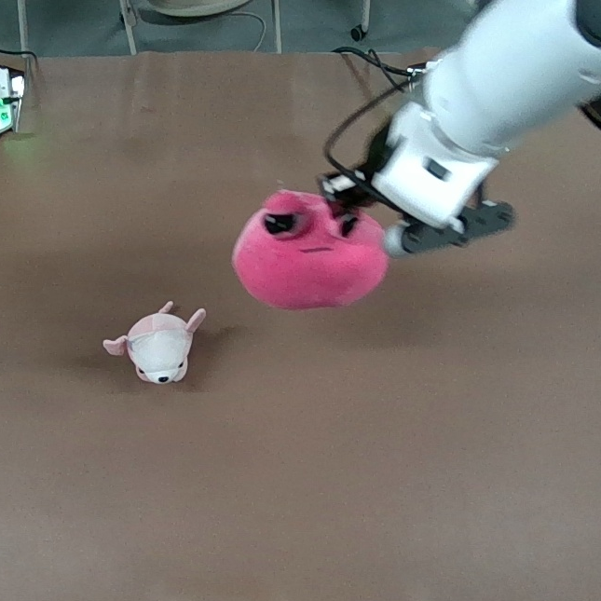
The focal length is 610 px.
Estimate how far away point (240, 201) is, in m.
1.238
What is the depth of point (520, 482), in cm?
104.3
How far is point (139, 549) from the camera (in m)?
1.011
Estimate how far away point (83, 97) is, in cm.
133.9
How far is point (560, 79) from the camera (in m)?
0.367
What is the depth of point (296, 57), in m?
1.362
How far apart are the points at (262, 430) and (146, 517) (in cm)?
24.5
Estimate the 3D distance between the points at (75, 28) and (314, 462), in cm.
217.2
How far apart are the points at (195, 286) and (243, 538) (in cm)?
46.7
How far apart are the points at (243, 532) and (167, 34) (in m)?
2.125
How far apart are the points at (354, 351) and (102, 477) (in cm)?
49.9
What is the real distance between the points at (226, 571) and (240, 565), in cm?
2.5
